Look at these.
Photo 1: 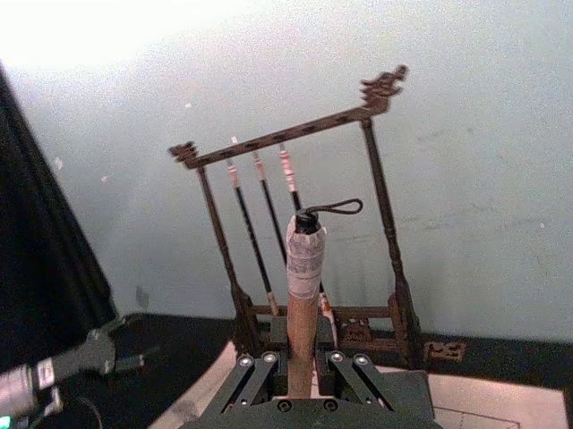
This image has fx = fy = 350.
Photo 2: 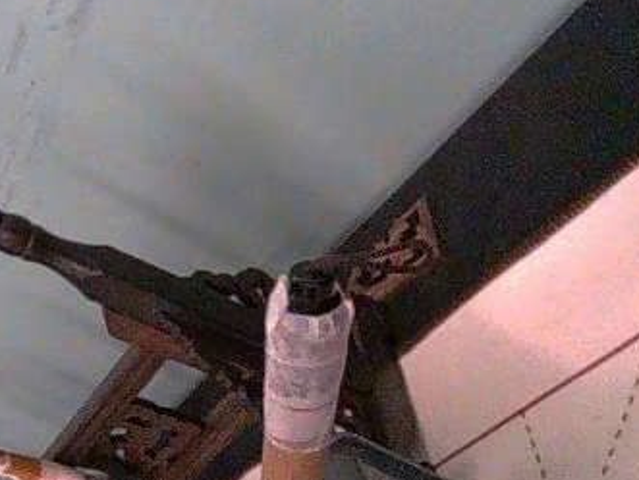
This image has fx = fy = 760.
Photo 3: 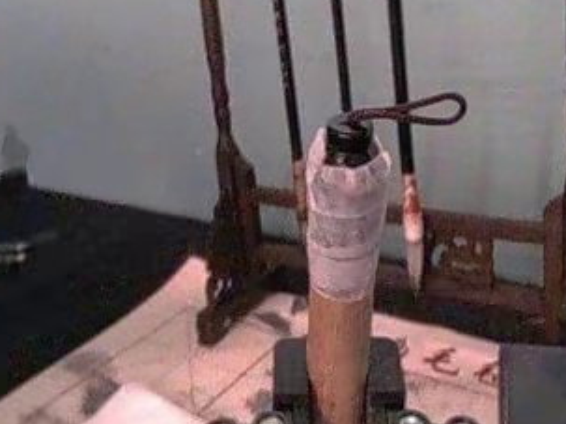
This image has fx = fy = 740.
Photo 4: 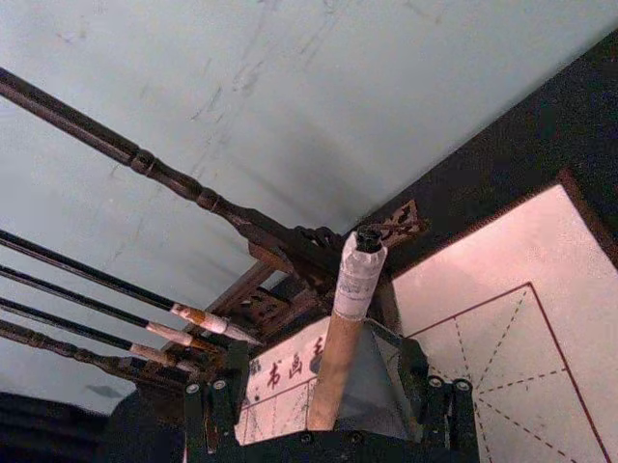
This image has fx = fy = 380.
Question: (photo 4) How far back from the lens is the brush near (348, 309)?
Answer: ~14.1cm

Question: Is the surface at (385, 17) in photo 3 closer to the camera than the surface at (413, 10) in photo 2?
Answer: No

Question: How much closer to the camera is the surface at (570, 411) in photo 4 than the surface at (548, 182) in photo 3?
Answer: 37.2cm

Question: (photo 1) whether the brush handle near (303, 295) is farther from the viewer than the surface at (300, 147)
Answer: No

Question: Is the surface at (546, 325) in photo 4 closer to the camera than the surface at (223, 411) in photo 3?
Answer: Yes

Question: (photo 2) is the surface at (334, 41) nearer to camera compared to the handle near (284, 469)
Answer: No

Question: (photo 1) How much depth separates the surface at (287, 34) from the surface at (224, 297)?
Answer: ~26.6cm

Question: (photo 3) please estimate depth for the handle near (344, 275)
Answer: ~13.2cm

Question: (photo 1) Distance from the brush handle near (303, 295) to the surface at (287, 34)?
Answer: ~46.4cm

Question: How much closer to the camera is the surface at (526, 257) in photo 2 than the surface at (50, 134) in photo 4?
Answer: 5.0cm

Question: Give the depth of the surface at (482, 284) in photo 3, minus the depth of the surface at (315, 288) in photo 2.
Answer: 32.6cm

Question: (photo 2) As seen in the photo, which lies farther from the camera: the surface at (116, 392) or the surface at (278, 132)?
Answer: The surface at (278, 132)

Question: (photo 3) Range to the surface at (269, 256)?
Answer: ~55.9cm

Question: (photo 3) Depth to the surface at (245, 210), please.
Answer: ~55.2cm

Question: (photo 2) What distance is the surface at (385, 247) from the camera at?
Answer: ~35.2cm

